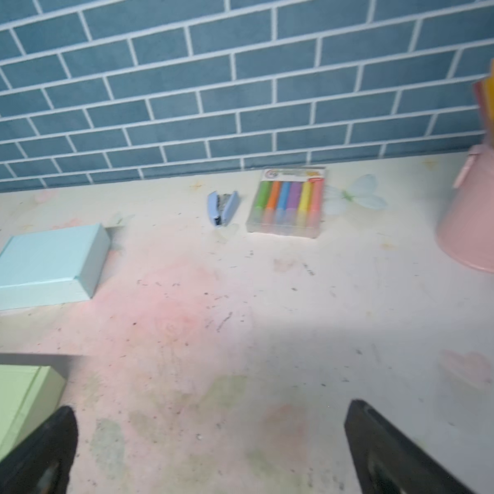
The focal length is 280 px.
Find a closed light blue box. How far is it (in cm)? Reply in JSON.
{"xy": [45, 264], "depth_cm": 38.4}
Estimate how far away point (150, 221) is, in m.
0.475
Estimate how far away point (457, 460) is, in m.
0.214
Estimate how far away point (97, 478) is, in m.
0.248
